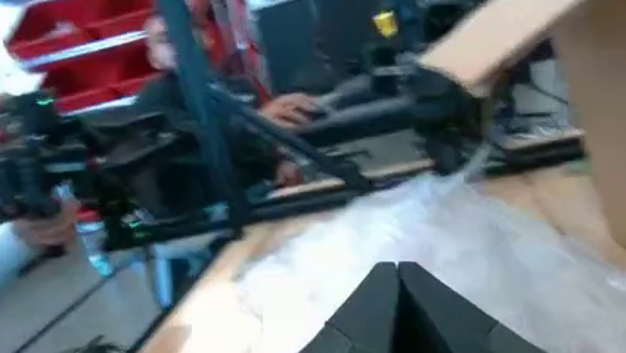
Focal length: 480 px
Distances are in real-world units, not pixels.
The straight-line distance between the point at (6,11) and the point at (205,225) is 134 inches.
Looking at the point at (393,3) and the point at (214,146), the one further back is the point at (214,146).
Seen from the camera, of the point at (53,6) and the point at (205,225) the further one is the point at (53,6).
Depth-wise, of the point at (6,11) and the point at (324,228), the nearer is the point at (324,228).
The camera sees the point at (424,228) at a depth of 23 inches.
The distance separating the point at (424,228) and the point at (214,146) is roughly 15 inches.
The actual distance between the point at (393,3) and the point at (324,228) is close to 12 inches.
